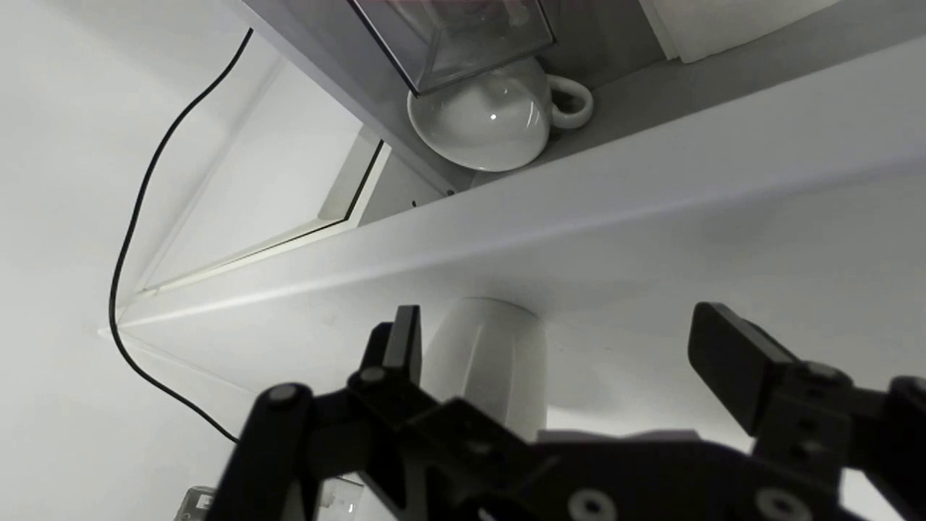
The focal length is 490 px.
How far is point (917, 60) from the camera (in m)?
0.110
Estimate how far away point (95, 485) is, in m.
0.728
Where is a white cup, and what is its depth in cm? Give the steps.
Position in the image: (485, 119)
Edges: (425, 141), (590, 93)
Span in pixels = √((590 - 425)² + (141 - 93)²) = 172 px
Physical span ≈ 11.9 cm
Depth = focal length × physical span / span in pixels = 490 × 11.9 / 172 = 33.9 cm
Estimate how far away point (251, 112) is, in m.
0.901
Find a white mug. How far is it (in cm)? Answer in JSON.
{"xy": [492, 354], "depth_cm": 18.1}
